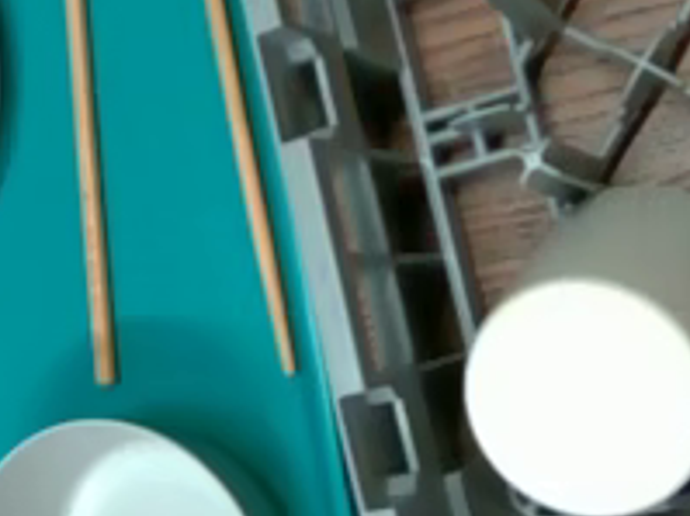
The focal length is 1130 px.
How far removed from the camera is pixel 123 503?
0.414 m

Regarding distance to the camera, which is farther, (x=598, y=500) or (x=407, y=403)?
(x=407, y=403)

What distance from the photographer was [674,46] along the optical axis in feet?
1.123

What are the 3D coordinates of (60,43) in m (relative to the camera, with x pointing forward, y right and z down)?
(0.429, -0.109, -0.082)

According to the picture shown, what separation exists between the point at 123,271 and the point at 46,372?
0.052 metres

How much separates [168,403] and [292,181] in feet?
0.514

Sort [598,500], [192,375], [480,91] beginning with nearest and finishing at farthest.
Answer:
1. [598,500]
2. [480,91]
3. [192,375]

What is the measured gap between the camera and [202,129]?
40.7 centimetres

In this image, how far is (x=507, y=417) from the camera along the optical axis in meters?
0.257

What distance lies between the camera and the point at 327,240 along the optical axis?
0.281m

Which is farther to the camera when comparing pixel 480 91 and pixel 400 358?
pixel 480 91

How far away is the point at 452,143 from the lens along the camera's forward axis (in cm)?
36.8

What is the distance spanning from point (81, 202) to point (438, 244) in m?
0.144

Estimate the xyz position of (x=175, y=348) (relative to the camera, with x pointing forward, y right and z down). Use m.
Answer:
(0.412, -0.062, 0.033)

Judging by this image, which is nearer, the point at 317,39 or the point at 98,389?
the point at 317,39

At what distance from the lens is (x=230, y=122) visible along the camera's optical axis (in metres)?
0.399

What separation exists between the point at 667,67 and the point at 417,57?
3.13 inches

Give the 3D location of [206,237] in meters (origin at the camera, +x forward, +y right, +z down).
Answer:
(0.407, -0.050, -0.007)

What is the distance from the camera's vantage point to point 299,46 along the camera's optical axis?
0.298 metres

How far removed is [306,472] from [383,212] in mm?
116

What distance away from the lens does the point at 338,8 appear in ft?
1.070

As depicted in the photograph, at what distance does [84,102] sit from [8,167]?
45 mm

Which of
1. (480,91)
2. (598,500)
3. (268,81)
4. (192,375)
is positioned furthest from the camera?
(192,375)
